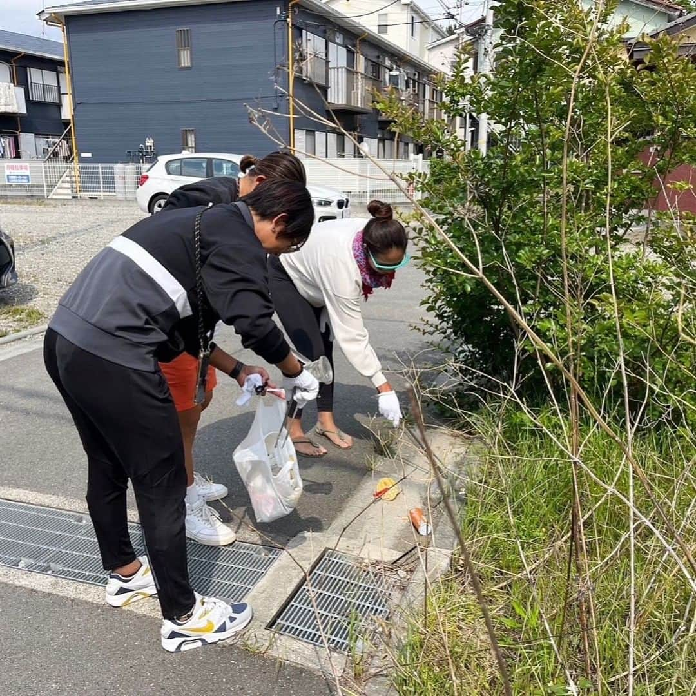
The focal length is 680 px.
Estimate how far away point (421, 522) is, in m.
3.19
